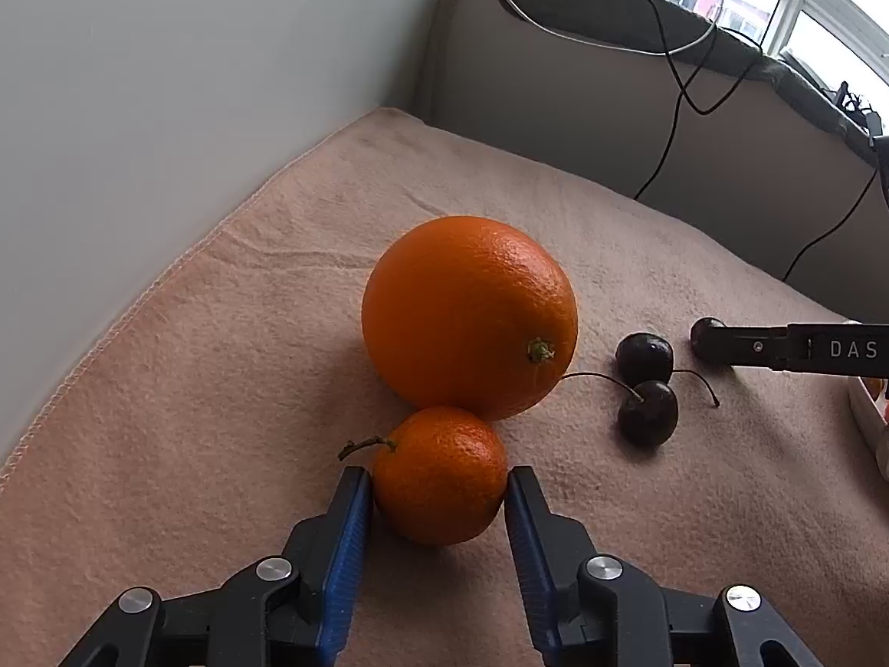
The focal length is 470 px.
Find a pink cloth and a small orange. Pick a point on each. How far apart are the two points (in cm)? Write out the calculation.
Pink cloth: pixel (173, 463), depth ≈ 11.4 cm
Small orange: pixel (441, 470), depth ≈ 10.5 cm
Gap across the image ≈ 7.4 cm
Depth gap = 11.4 - 10.5 = 0.9 cm
Total distance = sqrt(gap across the image^2 + depth gap^2) = sqrt(7.4^2 + 0.9^2) = 7.5 cm
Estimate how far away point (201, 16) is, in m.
0.107
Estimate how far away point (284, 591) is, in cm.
7.0
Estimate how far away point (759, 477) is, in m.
0.168
